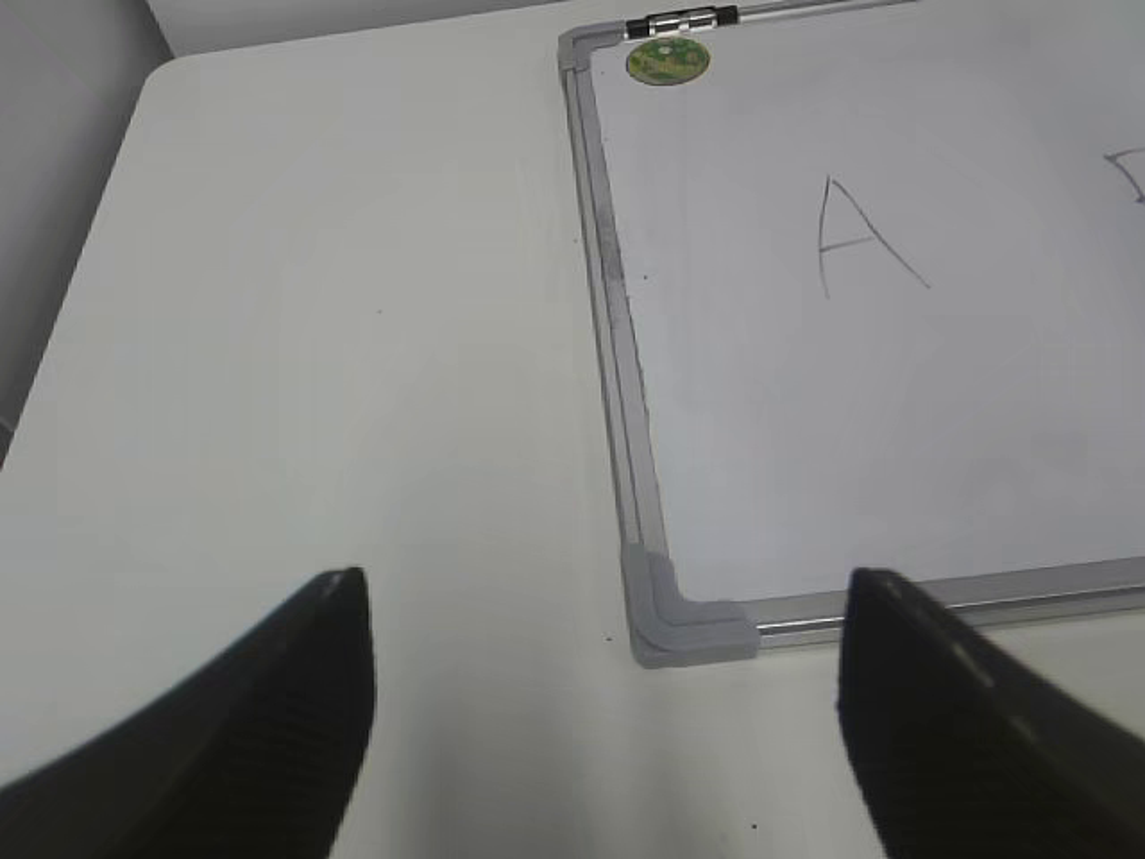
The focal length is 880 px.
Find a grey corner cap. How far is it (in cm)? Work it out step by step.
Location: (578, 43)
Edges: (558, 52), (620, 42)
Size in pixels = √((620 − 558)² + (52 − 42)²) = 63 px
Physical size ≈ 4.2 cm
Depth = focal length × physical size / size in pixels = 880 × 4.2 / 63 = 58.7 cm
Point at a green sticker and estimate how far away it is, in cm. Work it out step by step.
Location: (666, 61)
Edges: (628, 61), (709, 61)
Size in pixels = 709 − 628 = 81 px
Physical size ≈ 5.2 cm
Depth = focal length × physical size / size in pixels = 880 × 5.2 / 81 = 56.5 cm
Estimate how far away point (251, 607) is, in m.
0.374
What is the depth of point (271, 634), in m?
0.097
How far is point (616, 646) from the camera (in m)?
0.346
